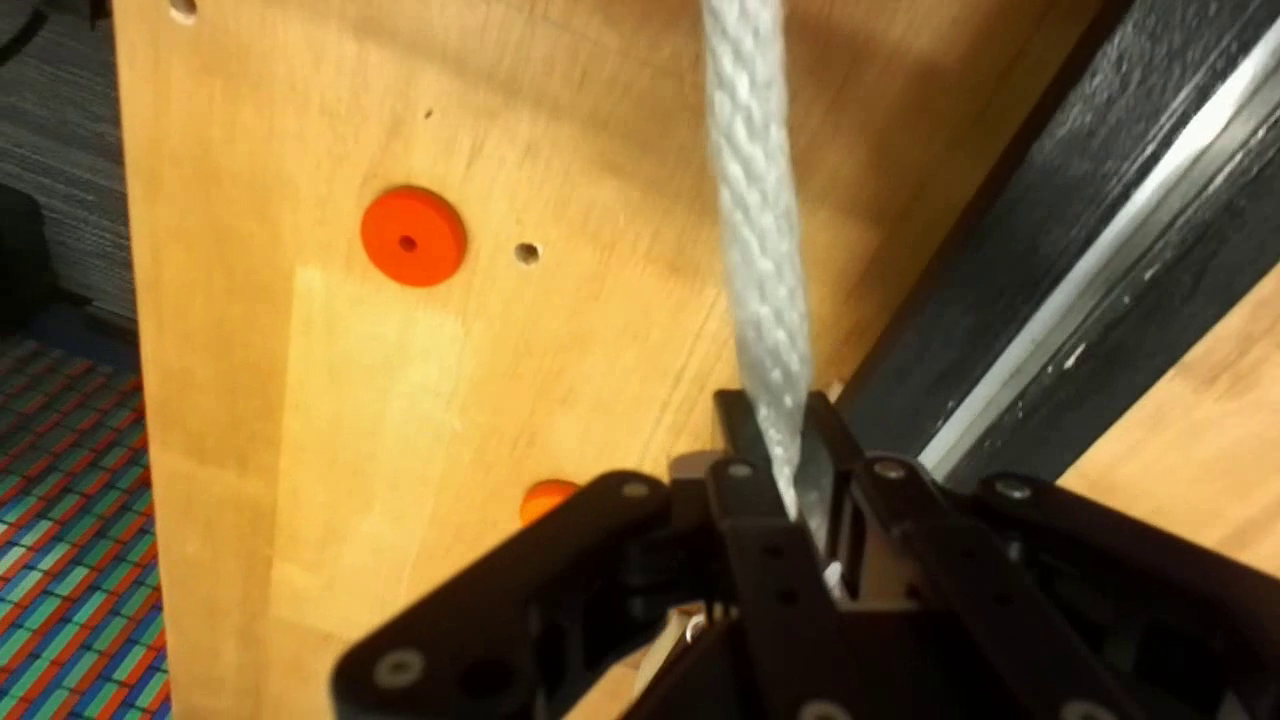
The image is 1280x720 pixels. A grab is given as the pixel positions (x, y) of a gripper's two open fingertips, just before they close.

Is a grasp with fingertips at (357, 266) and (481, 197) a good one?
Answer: Yes

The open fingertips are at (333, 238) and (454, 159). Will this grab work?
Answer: No

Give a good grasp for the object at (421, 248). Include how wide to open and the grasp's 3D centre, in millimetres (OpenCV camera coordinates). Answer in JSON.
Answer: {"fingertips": [[351, 179], [478, 289]], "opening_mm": 59, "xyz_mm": [-84, -47, 272]}

